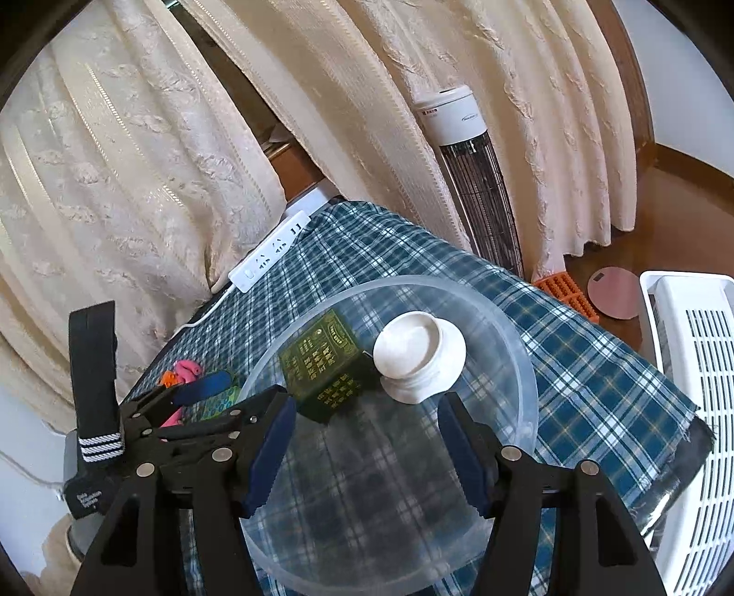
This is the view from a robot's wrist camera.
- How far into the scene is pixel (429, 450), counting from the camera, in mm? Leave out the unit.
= 146
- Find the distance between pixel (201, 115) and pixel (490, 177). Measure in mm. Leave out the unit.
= 561
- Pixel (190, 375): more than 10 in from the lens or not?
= Yes.
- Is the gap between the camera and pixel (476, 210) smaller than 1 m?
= Yes.
